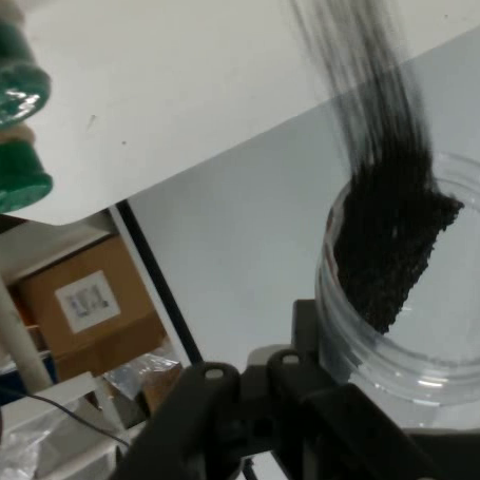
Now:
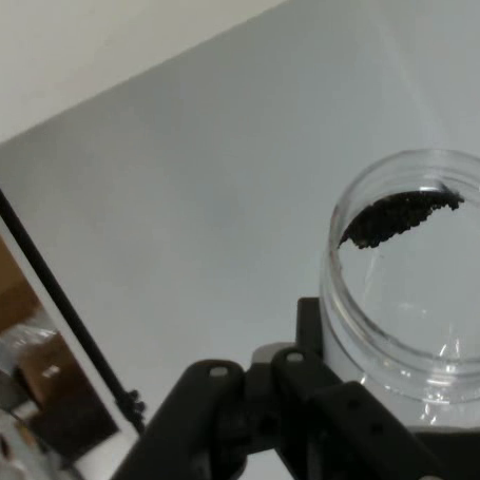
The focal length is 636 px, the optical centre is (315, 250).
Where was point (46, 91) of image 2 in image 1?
[189, 141]
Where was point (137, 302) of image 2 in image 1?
[256, 342]
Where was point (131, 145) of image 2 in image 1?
[262, 188]
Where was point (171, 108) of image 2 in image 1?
[303, 154]
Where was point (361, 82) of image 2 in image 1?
out of view
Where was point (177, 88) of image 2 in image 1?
[311, 135]
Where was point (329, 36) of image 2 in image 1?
[468, 86]
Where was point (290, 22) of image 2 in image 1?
[428, 72]
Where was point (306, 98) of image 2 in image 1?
[439, 149]
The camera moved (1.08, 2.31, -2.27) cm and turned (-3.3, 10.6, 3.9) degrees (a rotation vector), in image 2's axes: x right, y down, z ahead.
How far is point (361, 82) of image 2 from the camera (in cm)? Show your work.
Match in image 1: out of view, so can't triangulate
Depth by eye ≈ 108.6 cm
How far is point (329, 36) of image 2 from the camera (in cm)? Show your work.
Match in image 1: (468, 86)
Lens distortion: small
Without the rotation = (468, 86) rotated by (3.3, -10.6, -3.9) degrees = (337, 45)
Shift in y = 45 − 36 = 9 px, too small to triangulate
Depth by eye ≈ 109.4 cm
